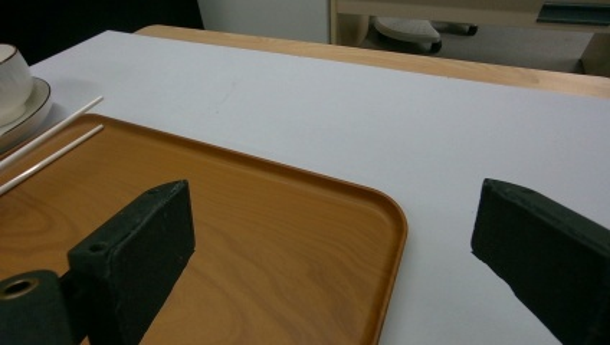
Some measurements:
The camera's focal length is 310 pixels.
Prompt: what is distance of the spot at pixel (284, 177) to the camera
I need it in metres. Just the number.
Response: 0.269

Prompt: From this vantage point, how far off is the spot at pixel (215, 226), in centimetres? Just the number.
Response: 23.8

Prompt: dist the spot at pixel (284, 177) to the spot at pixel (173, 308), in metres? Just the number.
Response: 0.127

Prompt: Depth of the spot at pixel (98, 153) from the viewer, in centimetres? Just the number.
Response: 31.3

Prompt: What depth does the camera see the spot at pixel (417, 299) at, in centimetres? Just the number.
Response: 19.1

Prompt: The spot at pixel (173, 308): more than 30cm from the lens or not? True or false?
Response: False.

